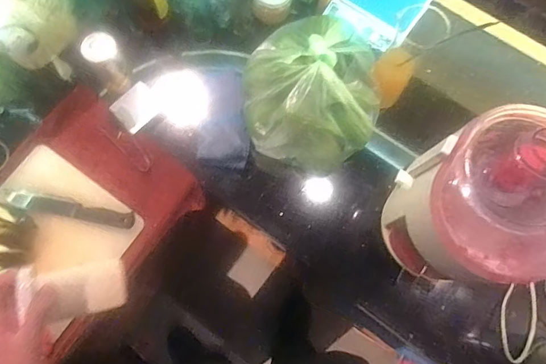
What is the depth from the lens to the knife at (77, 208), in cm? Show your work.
Opposite edges: (5, 199), (136, 221)
Real span parallel to the image plane ≈ 22.4 cm
Span in the image = √((136 - 5)² + (221 - 199)²) = 133 px
Focal length ≈ 410 px
Depth = focal length · real span / span in the image = 410 · 22.4 / 133 = 69.1 cm
